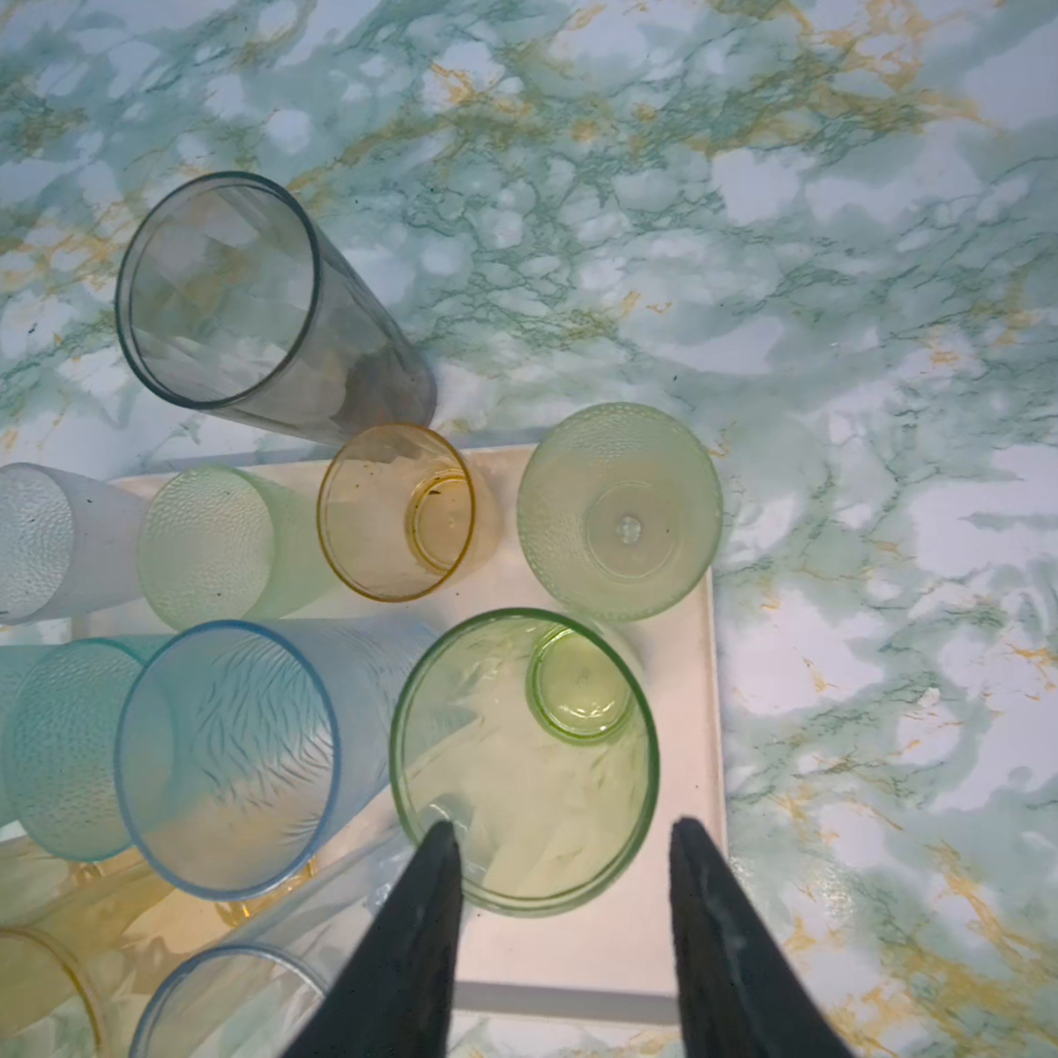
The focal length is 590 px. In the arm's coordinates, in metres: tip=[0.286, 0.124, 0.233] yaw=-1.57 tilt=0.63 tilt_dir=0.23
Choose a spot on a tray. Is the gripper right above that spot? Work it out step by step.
Tray: pixel (582, 964)
Going straight down, the gripper lands at: (625, 677)
Gap right in the picture: about -0.025 m
Gap up in the picture: about -0.133 m
Picture right, in the arm's axes = (cos(yaw), sin(yaw)) = (cos(-1.57), sin(-1.57)) = (0.001, -1.000)
Picture up, in the arm's axes = (-sin(yaw), cos(yaw)) = (1.000, 0.001)
Move = gap right * picture right + gap up * picture up = -0.025 * (0.001, -1.000) + (-0.133) * (1.000, 0.001) = (-0.133, 0.025) m
Target = tip + move = (0.286, 0.124) + (-0.133, 0.025) = (0.153, 0.149) m
Distance to move = sqrt((-0.133)^2 + 0.025^2) = 0.135 m
Lined up (within 0.02 m)? 0.135 >= 0.02, so no
